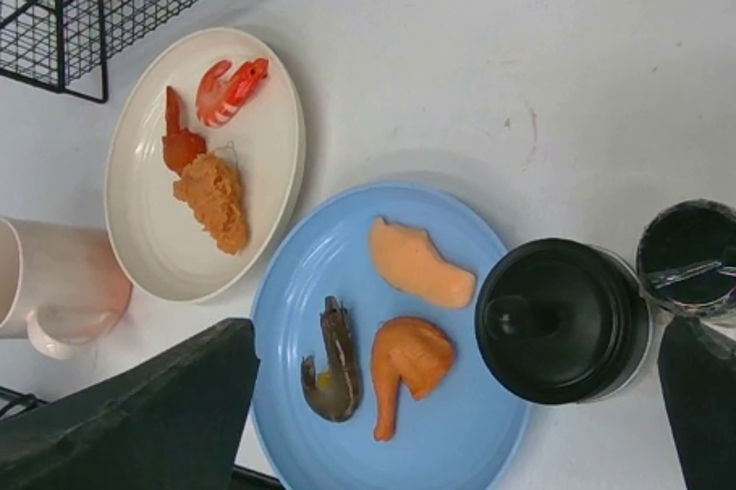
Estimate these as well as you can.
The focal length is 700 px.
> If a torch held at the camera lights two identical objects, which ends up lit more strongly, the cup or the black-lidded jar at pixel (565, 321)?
The black-lidded jar.
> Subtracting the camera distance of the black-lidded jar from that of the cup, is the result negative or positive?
Positive.
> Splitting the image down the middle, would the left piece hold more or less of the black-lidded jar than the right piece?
Less.
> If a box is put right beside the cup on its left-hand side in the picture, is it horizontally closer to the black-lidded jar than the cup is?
No.
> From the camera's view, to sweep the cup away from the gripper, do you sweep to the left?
Yes.
